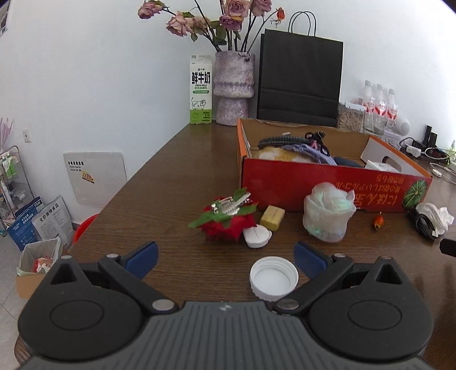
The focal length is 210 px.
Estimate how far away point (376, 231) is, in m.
0.230
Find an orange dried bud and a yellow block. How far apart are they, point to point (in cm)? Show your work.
Orange dried bud: pixel (378, 221), depth ~ 23.1 cm
Yellow block: pixel (272, 217), depth ~ 23.9 cm
Offset in the image plane ~ 15.3 cm
Depth offset = 23.9 - 23.1 = 0.8 cm
Distance = sqrt(offset in the image plane**2 + depth offset**2) = sqrt(15.3**2 + 0.8**2) = 15.3 cm
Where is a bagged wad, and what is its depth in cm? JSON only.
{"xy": [327, 212], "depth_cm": 19.4}
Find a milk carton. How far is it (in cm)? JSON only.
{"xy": [201, 89], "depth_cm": 62.3}
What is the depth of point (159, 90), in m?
0.725
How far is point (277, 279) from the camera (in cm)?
16.4
